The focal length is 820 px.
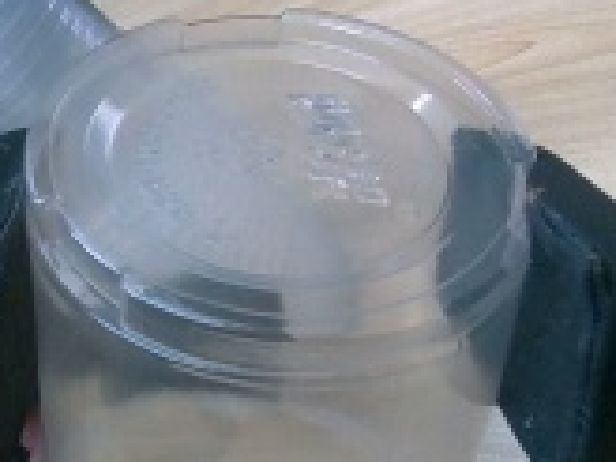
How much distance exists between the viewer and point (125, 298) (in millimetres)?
76

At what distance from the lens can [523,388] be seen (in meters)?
0.096

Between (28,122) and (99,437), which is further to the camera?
(28,122)

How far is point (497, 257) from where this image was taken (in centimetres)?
8.6

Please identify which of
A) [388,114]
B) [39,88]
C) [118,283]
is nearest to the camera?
[118,283]

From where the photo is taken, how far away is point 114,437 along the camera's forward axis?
8.6 cm

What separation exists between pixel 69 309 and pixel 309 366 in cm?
2.4

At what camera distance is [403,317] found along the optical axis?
0.079 m

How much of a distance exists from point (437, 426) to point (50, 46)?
0.135m

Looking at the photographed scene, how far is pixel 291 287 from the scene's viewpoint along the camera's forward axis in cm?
7.9

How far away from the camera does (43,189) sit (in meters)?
0.082

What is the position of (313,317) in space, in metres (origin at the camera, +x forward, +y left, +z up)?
(0.077, 0.000, -0.008)

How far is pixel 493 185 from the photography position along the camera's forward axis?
0.091 metres

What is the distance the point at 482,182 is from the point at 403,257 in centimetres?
1.4

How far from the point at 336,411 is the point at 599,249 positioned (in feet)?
0.095

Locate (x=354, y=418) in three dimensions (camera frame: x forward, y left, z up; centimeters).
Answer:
(8.3, -0.4, -1.8)

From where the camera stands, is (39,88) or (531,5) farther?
(531,5)

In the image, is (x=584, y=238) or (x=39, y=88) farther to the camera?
(x=39, y=88)

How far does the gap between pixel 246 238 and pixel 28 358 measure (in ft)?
0.089

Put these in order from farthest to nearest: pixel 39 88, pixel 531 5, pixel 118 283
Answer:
1. pixel 531 5
2. pixel 39 88
3. pixel 118 283

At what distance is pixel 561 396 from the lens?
88mm

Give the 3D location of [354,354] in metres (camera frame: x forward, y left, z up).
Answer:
(0.078, -0.004, -0.011)

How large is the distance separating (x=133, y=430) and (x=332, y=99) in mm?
44
